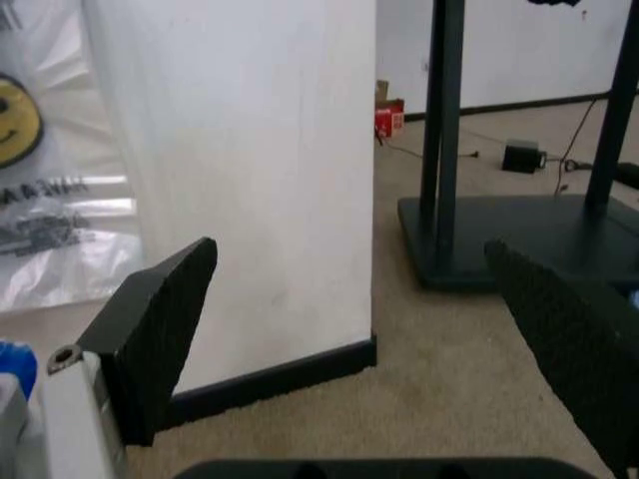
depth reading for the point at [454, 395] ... 62 cm
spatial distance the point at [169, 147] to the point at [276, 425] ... 40 cm
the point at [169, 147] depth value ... 47 cm
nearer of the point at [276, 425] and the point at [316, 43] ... The point at [316, 43]
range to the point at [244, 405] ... 62 cm
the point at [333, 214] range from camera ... 57 cm
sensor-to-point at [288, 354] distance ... 62 cm
